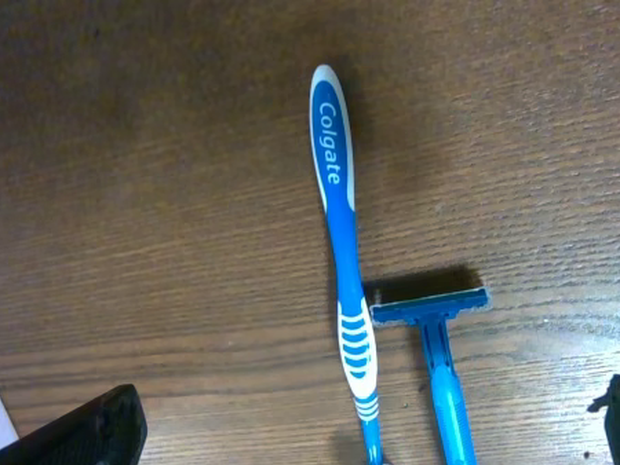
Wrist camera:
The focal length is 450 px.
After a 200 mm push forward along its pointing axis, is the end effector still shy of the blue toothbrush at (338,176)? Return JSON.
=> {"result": false}
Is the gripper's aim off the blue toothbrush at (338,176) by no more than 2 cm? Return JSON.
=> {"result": false}
